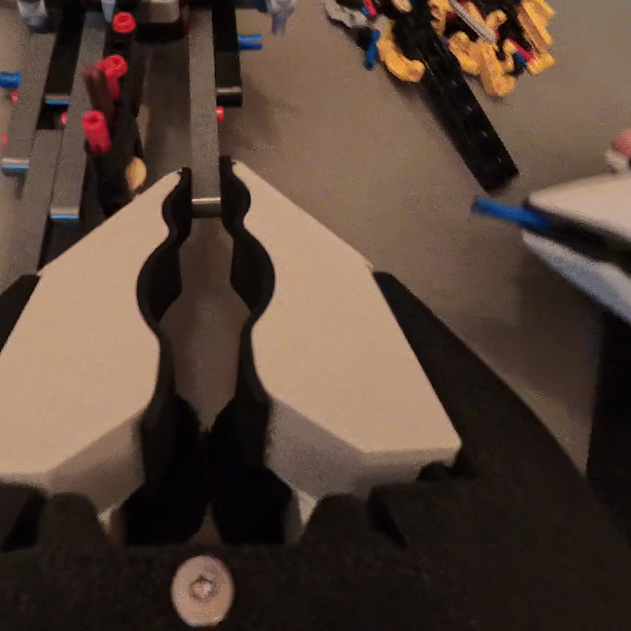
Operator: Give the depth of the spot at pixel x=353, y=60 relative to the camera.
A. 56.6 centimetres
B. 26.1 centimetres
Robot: B
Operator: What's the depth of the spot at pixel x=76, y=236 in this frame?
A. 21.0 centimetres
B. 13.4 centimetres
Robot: B
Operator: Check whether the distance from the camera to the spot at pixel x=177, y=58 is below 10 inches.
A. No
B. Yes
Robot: B
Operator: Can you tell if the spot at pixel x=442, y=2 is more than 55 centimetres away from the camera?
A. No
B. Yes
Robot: A
